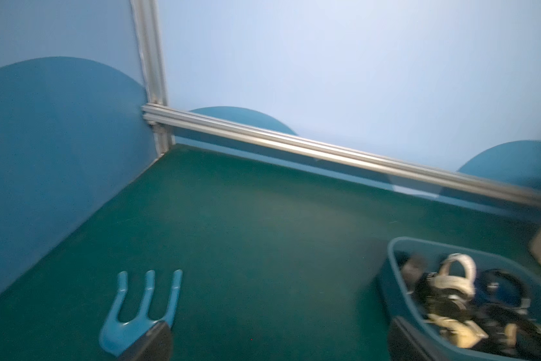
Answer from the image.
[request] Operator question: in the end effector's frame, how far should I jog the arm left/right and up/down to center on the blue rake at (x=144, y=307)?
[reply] Left: 16.0 cm; down: 14.0 cm
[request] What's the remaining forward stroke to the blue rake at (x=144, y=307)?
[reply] Roughly 10.7 cm
